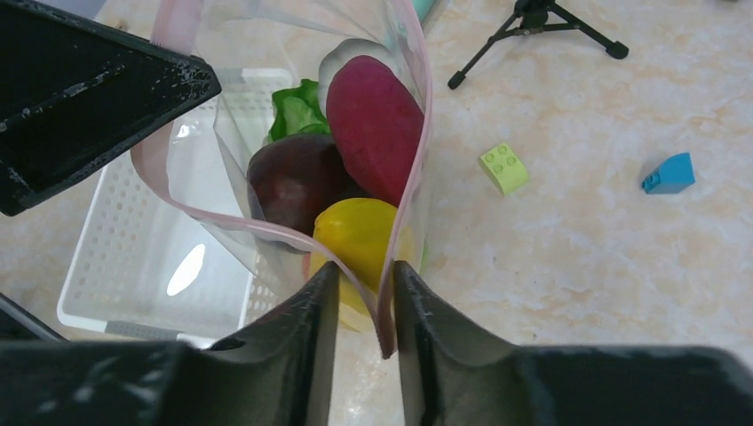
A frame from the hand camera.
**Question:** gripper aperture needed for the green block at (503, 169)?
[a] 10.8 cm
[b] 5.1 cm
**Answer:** [b] 5.1 cm

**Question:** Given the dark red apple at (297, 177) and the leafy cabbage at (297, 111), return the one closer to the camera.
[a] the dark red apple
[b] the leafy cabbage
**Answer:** [a] the dark red apple

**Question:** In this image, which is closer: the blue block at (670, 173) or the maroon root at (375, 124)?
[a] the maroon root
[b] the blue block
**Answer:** [a] the maroon root

